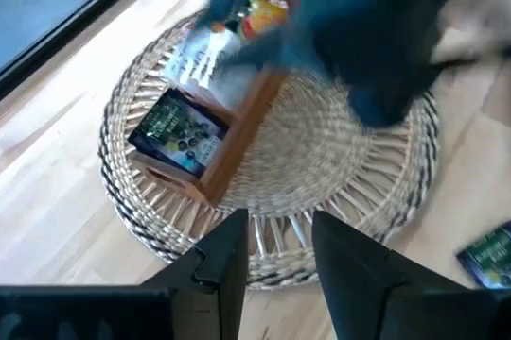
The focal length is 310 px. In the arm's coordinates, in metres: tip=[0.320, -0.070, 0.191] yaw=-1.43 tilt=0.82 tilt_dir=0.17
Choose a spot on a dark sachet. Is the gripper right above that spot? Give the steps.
Dark sachet: pixel (178, 133)
Where the gripper would land: (278, 287)
Gap right in the picture ≈ -0.089 m
Gap up in the picture ≈ 0.129 m
Picture right, in the arm's axes = (cos(yaw), sin(yaw)) = (cos(-1.43), sin(-1.43)) = (0.140, -0.990)
Picture up, in the arm's axes = (-sin(yaw), cos(yaw)) = (0.990, 0.140)
Move = gap right · picture right + gap up · picture up = -0.089 · (0.140, -0.990) + 0.129 · (0.990, 0.140) = (0.115, 0.106) m
Target = tip + move = (0.320, -0.070) + (0.115, 0.106) = (0.435, 0.036) m
Length of the move = √(0.115² + 0.106²) = 0.156 m
Lined up (within 0.02 m)? 0.156 ≥ 0.02, so no
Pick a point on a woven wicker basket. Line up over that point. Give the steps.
Woven wicker basket: pixel (322, 164)
Where the gripper would land: (278, 287)
Gap right in the picture ≈ 0.050 m
Gap up in the picture ≈ 0.118 m
Picture right, in the arm's axes = (cos(yaw), sin(yaw)) = (cos(-1.43), sin(-1.43)) = (0.140, -0.990)
Picture up, in the arm's axes = (-sin(yaw), cos(yaw)) = (0.990, 0.140)
Move = gap right · picture right + gap up · picture up = 0.050 · (0.140, -0.990) + 0.118 · (0.990, 0.140) = (0.124, -0.033) m
Target = tip + move = (0.320, -0.070) + (0.124, -0.033) = (0.444, -0.103) m
Length of the move = √(0.124² + (-0.033)²) = 0.128 m
Lined up to begin with (within 0.02 m)? 0.128 ≥ 0.02, so no
